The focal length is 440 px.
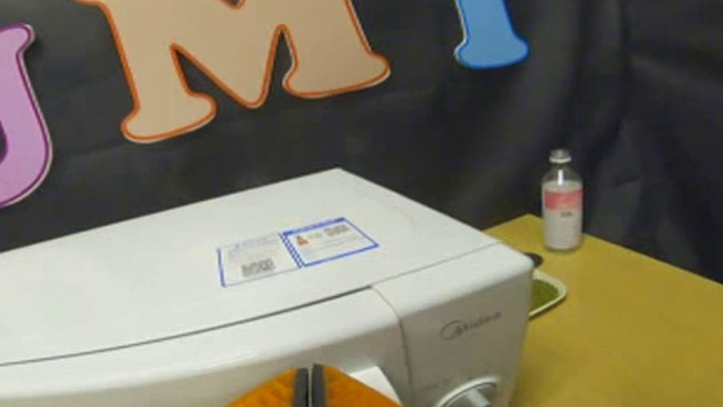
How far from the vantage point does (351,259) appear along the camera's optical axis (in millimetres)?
210

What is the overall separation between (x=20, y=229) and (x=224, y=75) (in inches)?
14.08

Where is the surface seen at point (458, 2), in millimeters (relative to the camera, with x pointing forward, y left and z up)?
(537, -147, 322)

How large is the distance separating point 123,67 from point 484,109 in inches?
19.45

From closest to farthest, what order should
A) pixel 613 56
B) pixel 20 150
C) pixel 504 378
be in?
pixel 504 378, pixel 20 150, pixel 613 56

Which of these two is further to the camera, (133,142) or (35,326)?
(133,142)

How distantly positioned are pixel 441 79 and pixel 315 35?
0.188 m

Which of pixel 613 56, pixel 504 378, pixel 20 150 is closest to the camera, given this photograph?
pixel 504 378

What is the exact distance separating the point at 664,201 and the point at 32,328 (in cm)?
86.7

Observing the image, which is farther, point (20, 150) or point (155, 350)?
point (20, 150)

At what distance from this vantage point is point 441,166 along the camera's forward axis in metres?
0.598

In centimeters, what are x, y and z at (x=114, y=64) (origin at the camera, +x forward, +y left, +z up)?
(41.9, 28.5, 19.0)

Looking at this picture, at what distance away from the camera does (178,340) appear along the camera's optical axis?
0.502ft

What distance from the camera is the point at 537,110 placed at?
0.608m

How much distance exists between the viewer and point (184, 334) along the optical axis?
158mm

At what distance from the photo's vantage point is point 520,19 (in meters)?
0.579

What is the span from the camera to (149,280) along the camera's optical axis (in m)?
0.211

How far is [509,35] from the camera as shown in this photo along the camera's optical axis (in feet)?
1.905

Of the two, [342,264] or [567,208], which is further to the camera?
[567,208]

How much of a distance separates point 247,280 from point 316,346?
66mm

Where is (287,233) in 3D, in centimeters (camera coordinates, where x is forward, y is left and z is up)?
(25.4, 4.5, -2.1)

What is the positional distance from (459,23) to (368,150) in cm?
25.1

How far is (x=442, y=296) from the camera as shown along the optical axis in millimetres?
169
